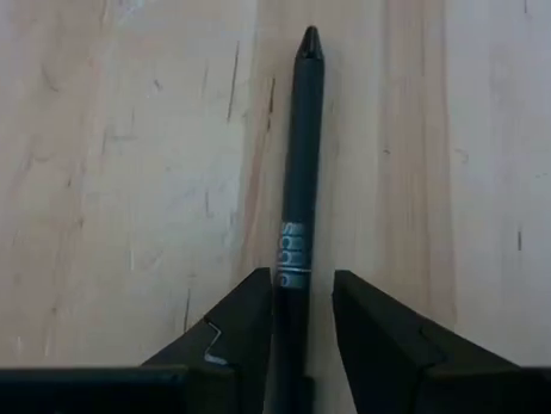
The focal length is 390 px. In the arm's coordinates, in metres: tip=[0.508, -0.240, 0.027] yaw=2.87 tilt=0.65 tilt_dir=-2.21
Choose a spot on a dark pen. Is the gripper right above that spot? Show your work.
Dark pen: at (296, 179)
Where the gripper would land: (302, 286)
Gap right in the image ≈ -0.004 m
Gap up in the image ≈ 0.029 m
Image right, in the arm's axes = (cos(yaw), sin(yaw)) = (cos(2.87), sin(2.87)) = (-0.963, 0.268)
Image up, in the arm's axes = (-sin(yaw), cos(yaw)) = (-0.268, -0.963)
Move = gap right * image right + gap up * image up = -0.004 * (-0.963, 0.268) + 0.029 * (-0.268, -0.963) = (-0.004, -0.029) m
Goal = tip + move = (0.508, -0.240) + (-0.004, -0.029) = (0.504, -0.269) m
Distance to move = sqrt((-0.004)^2 + (-0.029)^2) = 0.029 m
Lined up (within 0.02 m)? 0.029 >= 0.02, so no
